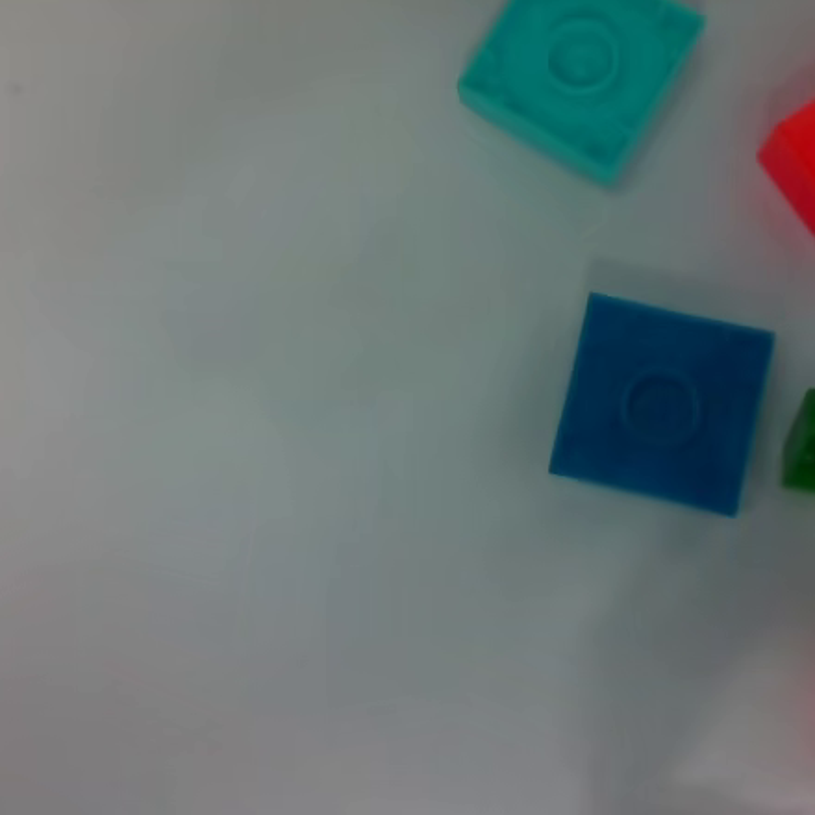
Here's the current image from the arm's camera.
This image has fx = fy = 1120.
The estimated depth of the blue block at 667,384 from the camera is 18.9 cm.
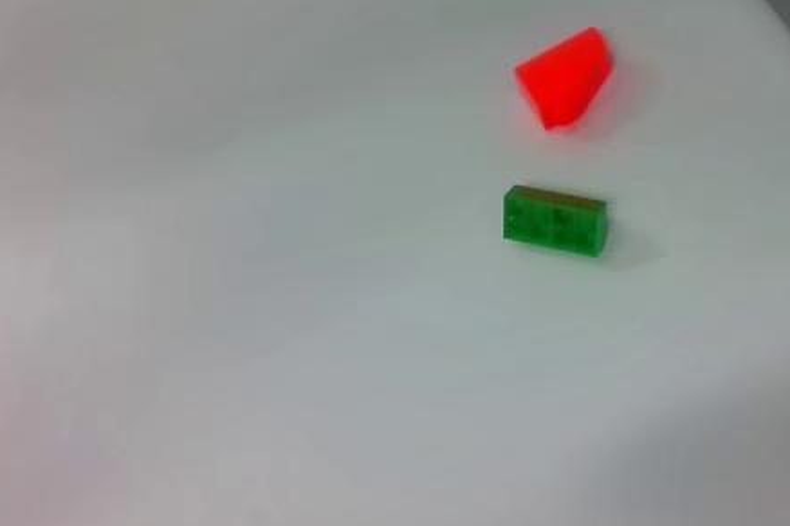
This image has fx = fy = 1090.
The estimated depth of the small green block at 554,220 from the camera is 34.2 cm.
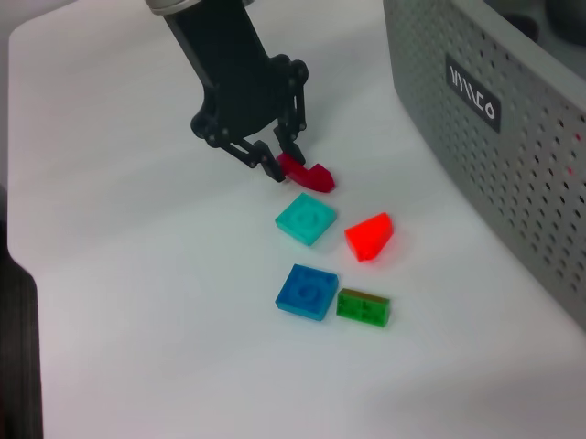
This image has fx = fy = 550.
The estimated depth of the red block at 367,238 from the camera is 36.9 cm.
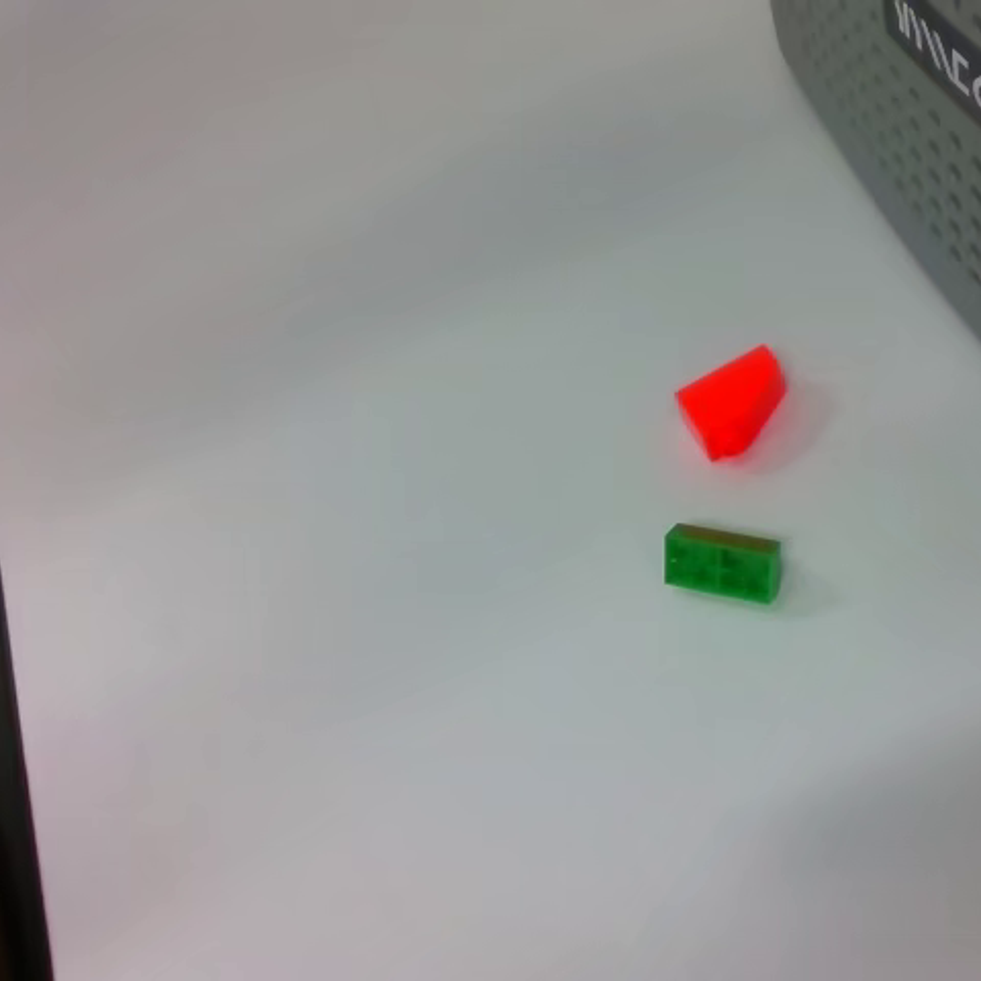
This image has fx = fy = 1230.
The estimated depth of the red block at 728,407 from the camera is 36.5 cm.
